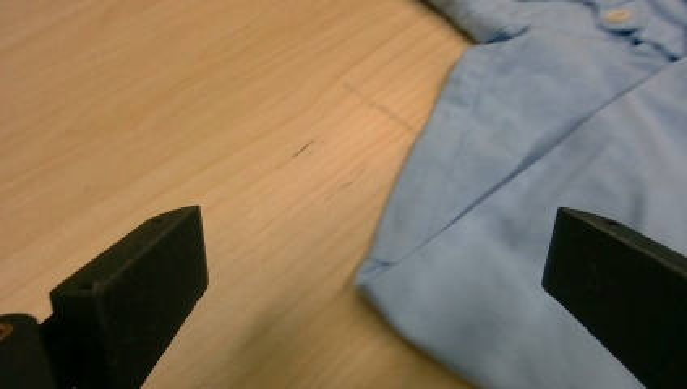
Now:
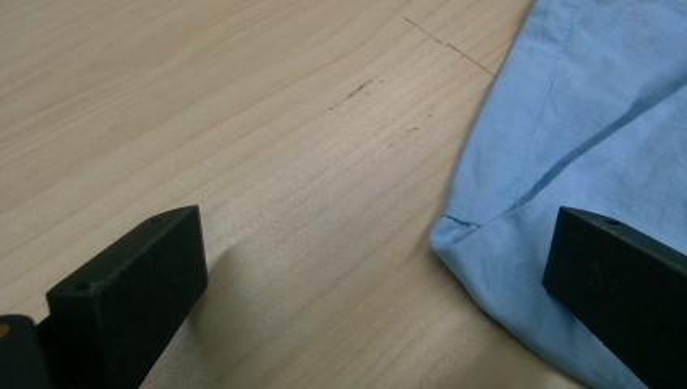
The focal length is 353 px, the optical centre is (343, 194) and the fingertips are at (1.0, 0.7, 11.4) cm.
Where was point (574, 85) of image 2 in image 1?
[479, 143]
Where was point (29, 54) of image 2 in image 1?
[11, 121]
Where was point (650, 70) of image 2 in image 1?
[540, 129]
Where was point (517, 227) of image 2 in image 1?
[425, 263]
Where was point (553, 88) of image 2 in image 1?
[462, 146]
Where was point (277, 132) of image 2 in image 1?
[232, 189]
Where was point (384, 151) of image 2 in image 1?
[322, 204]
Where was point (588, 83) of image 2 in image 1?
[491, 141]
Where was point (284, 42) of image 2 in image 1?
[240, 108]
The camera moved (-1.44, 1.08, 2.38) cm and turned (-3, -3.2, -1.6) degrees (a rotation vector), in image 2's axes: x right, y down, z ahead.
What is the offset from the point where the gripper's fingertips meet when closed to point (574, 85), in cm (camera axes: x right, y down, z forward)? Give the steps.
In image 1: (479, 143)
Lens distortion: small
Without the rotation = (479, 143) rotated by (3, 3.2, 1.6) degrees = (505, 127)
Disparity in x = 505 − 574 = -69 px
Pixels from centre = 505 − 343 = 162 px
Depth = (focal length × move right − pixels from centre × move ahead) / disparity = (353 × (-1.44) − 162 × 2.38) / (-69) = (-508.32 − 385.56) / (-69) = -893.88 / (-69) = 13.0 cm
Right of the camera = (x − centre x) × depth / focal length = (574 − 343) × 13.0 / 353 = 8.5 cm
Down from the camera = (y − centre y) × depth / focal length = (85 − 194) × 13.0 / 353 = -4.0 cm
Offset = (right, down, depth) − fingertips = (8.5, -4.0, 13.0) − (1.0, 0.7, 11.4) = (7.5, -4.7, 1.6) cm
Would closing now pinch that exact spot? no
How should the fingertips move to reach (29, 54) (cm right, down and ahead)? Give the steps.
In image 1: (11, 121)
Lens distortion: small
Without the rotation = (11, 121) rotated by (3, 3.2, 1.6) degrees = (45, 97)
Disparity in y = 97 − 54 = 43 px
Pixels from centre = 97 − 194 = -97 px
Depth = (focal length × move down − pixels from centre × move ahead) / disparity = (353 × 1.08 − (-97) × 2.38) / 43 = (381.24 − (-230.86)) / 43 = 612.1 / 43 = 14.2 cm
Right of the camera = (x − centre x) × depth / focal length = (29 − 343) × 14.2 / 353 = -12.6 cm
Down from the camera = (y − centre y) × depth / focal length = (54 − 194) × 14.2 / 353 = -5.6 cm
Offset = (right, down, depth) − fingertips = (-12.6, -5.6, 14.2) − (1.0, 0.7, 11.4) = (-13.6, -6.3, 2.8) cm
Would closing now pinch that exact spot? no
